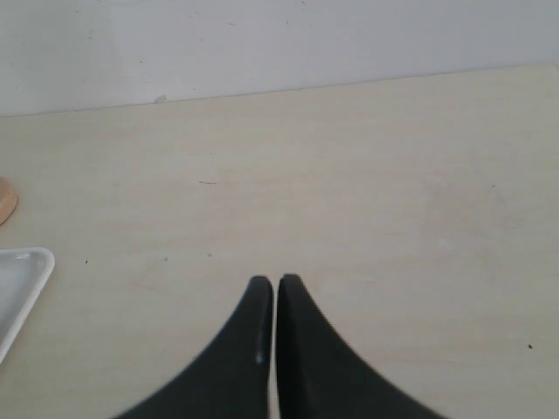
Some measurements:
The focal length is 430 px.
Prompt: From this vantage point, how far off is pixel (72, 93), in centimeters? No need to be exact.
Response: Pixel (72, 93) sits about 69 cm away.

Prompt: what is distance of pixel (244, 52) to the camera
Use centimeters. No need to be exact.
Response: Looks like 64 cm.

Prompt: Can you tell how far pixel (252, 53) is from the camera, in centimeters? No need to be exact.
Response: About 64 cm from the camera.

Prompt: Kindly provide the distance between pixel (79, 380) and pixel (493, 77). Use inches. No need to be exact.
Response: I'd say 25 in.

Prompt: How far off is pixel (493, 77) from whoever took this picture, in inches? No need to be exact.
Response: Approximately 24 in.

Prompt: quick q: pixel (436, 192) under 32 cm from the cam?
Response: No.

